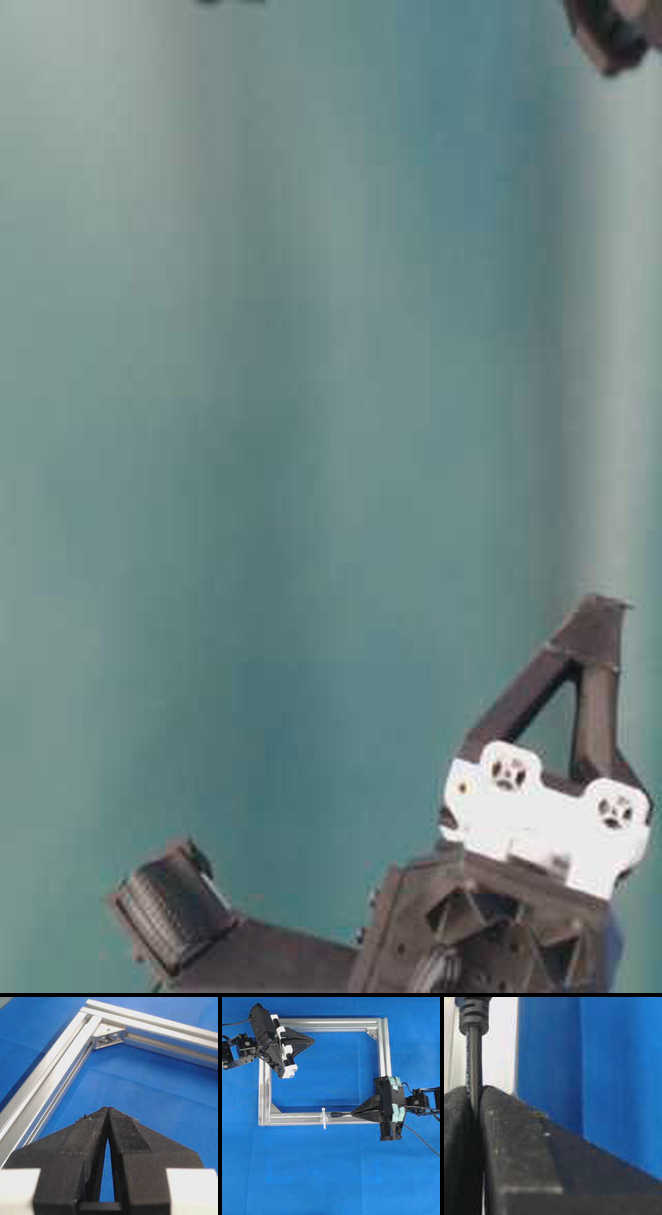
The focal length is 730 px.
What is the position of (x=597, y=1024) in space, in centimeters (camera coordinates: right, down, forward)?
(1.5, -2.7, 24.3)

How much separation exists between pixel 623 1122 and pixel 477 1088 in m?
0.09

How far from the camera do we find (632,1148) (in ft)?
0.74

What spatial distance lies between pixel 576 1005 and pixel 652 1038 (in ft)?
0.09

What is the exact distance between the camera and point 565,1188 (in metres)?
0.09

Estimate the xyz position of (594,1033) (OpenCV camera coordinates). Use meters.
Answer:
(0.014, -0.024, 0.242)

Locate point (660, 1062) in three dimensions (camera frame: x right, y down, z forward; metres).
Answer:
(0.035, -0.014, 0.240)

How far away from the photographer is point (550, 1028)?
0.24 m

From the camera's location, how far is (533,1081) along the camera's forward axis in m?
0.23

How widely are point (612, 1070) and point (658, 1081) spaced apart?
1.5 cm

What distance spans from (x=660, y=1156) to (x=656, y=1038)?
0.04 metres

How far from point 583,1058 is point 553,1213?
0.533ft

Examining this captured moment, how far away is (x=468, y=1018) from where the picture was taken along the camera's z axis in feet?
0.53

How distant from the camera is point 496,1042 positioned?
20.7cm

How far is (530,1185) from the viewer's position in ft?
0.28

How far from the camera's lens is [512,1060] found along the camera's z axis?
204 mm

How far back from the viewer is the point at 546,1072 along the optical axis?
9.20 inches
